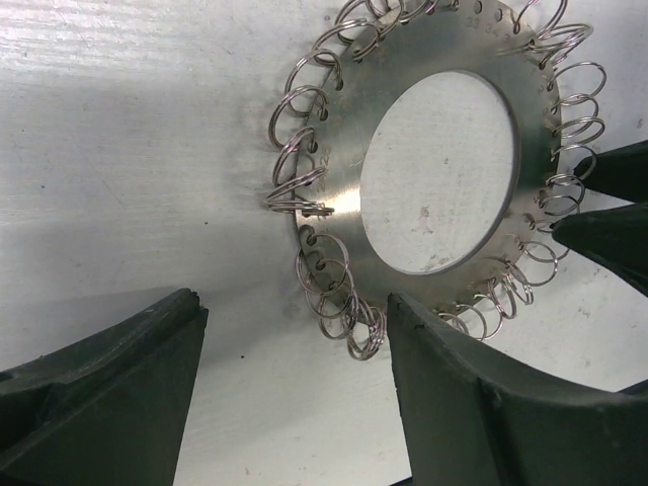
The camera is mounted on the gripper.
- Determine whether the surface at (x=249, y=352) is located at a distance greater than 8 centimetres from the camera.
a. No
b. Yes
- b
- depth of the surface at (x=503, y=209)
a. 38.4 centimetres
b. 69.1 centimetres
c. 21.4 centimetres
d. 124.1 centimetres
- c
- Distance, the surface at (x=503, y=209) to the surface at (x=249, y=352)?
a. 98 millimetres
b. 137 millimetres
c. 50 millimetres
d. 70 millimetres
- b
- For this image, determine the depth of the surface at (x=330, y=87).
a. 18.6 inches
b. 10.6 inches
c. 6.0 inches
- c
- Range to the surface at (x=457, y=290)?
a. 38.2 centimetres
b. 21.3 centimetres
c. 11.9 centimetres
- b
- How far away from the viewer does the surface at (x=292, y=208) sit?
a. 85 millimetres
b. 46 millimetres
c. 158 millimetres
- c
